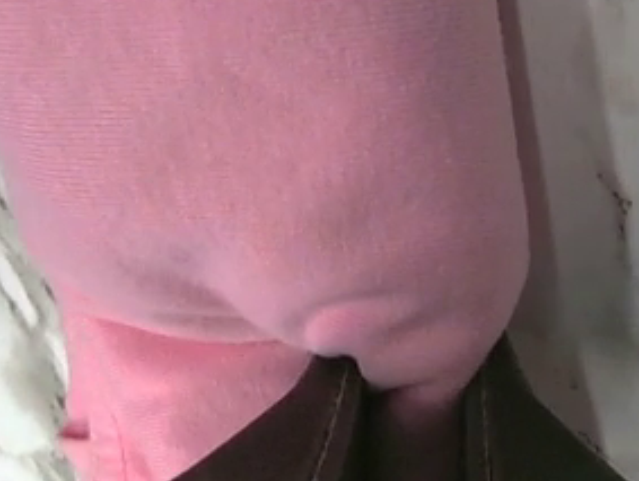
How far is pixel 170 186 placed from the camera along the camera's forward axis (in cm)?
12.1

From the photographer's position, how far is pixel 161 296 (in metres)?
0.13

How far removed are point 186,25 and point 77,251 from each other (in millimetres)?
40

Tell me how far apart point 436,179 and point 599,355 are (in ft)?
0.18

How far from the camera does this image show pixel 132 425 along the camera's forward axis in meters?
0.16

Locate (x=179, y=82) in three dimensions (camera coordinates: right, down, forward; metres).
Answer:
(-0.017, -0.020, 0.115)

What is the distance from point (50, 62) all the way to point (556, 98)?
7.1cm

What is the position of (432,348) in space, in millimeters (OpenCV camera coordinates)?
(15, 14, 116)

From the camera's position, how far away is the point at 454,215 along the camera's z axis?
113 millimetres

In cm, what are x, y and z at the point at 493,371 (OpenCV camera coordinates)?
(2.3, 1.7, 11.6)

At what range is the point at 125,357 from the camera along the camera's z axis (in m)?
0.15

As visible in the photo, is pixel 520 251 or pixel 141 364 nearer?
pixel 520 251

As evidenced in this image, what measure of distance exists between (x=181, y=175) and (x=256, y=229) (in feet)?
0.04

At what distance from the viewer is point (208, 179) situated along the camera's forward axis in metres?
0.12

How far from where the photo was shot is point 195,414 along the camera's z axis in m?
0.15

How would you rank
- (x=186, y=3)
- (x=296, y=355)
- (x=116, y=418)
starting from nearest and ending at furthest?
1. (x=186, y=3)
2. (x=296, y=355)
3. (x=116, y=418)

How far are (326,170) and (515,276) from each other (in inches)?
1.21

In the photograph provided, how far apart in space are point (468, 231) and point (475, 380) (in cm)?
1.9

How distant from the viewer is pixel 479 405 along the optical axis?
4.08 inches

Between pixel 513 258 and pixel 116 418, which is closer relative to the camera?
pixel 513 258

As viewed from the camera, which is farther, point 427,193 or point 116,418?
point 116,418

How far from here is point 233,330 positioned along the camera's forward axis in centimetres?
13.5

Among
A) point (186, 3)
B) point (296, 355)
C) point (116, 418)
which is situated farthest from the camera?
point (116, 418)
